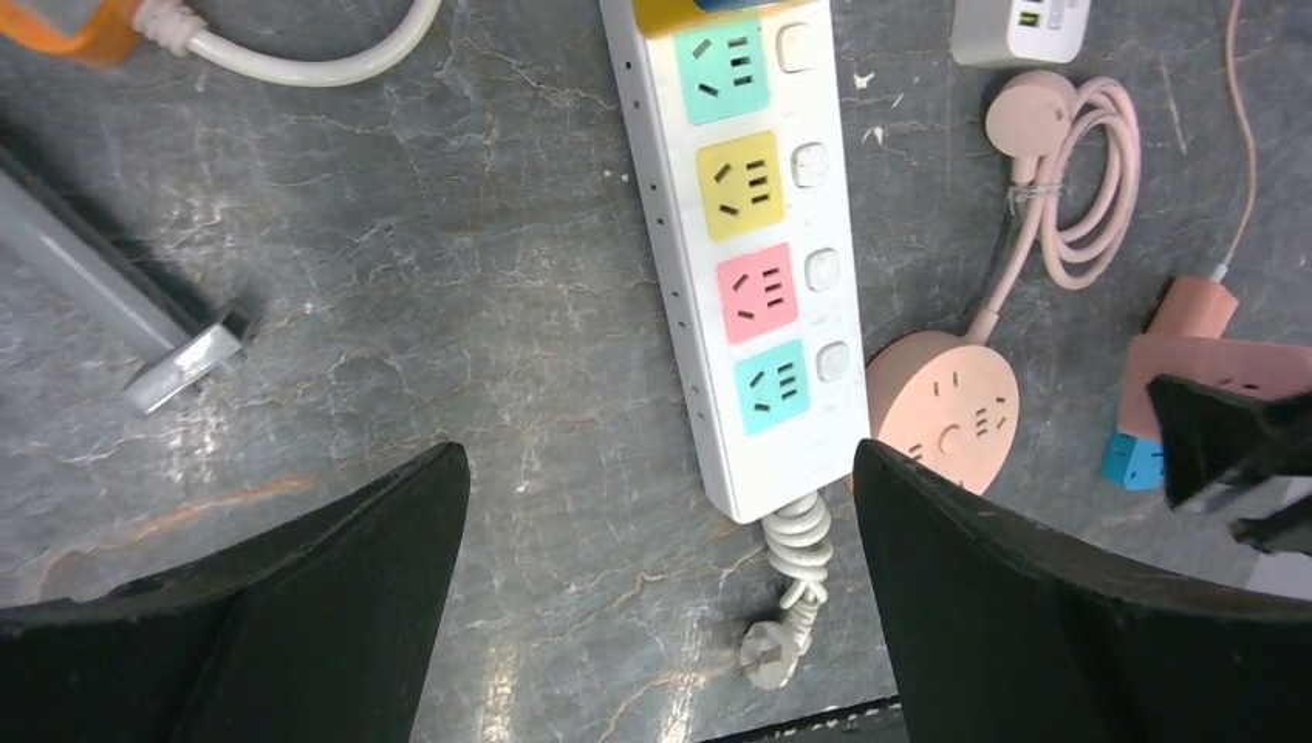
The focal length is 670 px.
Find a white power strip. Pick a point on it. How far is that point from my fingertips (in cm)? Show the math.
Where the fingertips would meet: at (657, 457), depth ≈ 14.9 cm
White power strip: at (726, 84), depth ≈ 23.2 cm
Forward = object depth − fingertip depth = 23.2 − 14.9 = 8.3 cm
Right of the fingertips ≈ 2.3 cm
Down from the fingertips ≈ -11.9 cm
Total distance = √(forward² + right² + down²) = √(8.3² + 2.3² + (-11.9)²) = 14.7 cm
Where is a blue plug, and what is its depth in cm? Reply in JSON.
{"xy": [1136, 463], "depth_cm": 45.5}
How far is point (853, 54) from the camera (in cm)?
28.5
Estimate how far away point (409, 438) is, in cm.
25.2
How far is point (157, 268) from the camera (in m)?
0.203
